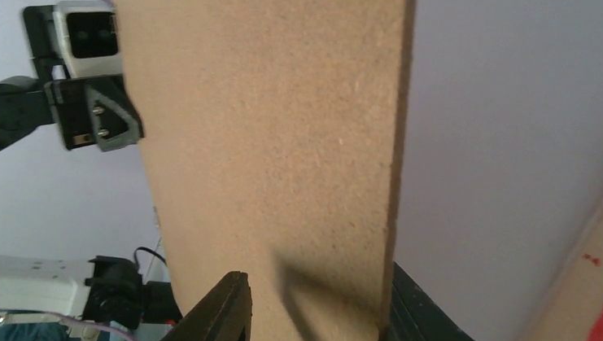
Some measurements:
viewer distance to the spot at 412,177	244mm
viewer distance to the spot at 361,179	68mm
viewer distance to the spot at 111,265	512mm
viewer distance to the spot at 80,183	717mm
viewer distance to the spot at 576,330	150mm
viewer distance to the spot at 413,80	265mm
